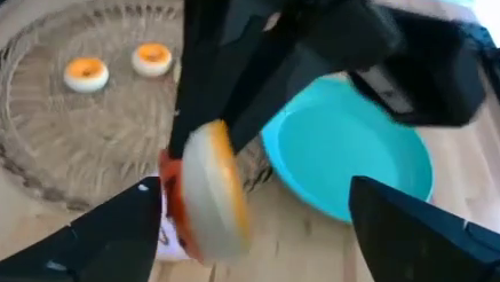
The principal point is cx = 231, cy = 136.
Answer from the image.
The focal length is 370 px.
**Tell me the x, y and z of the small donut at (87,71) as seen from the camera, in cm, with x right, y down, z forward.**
(-16.4, -7.2, 43.0)

